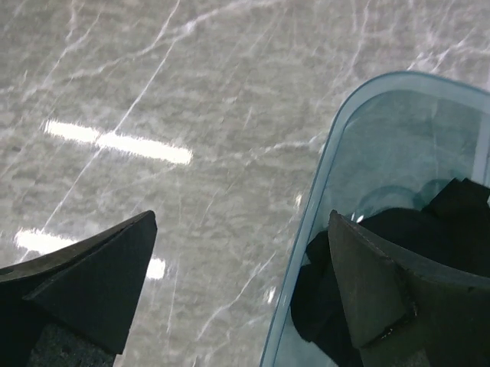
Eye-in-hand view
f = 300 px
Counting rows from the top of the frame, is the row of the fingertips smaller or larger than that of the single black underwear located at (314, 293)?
The row number is smaller for the fingertips.

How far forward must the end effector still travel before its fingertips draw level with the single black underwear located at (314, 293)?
Close to 2.3 centimeters.

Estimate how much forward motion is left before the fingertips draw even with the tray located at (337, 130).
Around 19.3 centimeters to go.

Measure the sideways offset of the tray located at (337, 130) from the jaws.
That's 10.6 centimeters right.

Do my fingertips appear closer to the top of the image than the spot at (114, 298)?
Yes.

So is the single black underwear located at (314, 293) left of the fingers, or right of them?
Right, I think.

